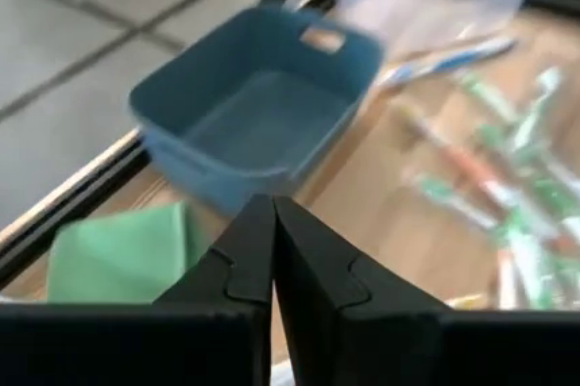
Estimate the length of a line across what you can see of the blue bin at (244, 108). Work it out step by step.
Physical size ~ 21.3 cm
Edge pixels: (164, 173), (362, 35)
Size in pixels = sqrt((362 - 164)**2 + (173 - 35)**2) = 241 px
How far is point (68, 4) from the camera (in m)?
2.415
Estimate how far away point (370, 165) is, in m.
0.386
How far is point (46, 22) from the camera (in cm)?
228.9
